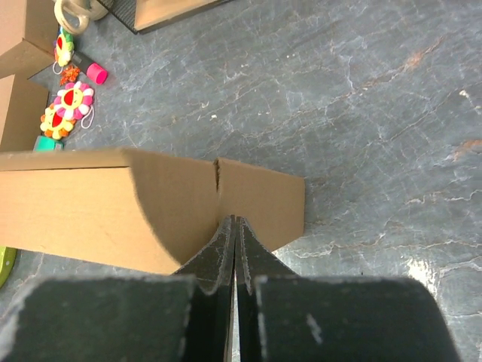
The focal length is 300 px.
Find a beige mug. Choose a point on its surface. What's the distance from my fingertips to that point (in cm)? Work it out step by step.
Where the fingertips would meet: pixel (235, 222), depth ≈ 14.9 cm
Beige mug: pixel (87, 15), depth ≈ 49.7 cm
Ahead = object depth − fingertip depth = 49.7 − 14.9 = 34.8 cm
Right of the fingertips ≈ -25.8 cm
Down from the fingertips ≈ -30.4 cm
Straight-line distance = √(ahead² + right² + down²) = √(34.8² + (-25.8)² + (-30.4)²) = 52.9 cm
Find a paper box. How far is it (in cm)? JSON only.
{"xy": [24, 98], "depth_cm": 52.2}
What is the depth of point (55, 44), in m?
0.558
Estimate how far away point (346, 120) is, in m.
0.310
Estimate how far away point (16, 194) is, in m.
0.158
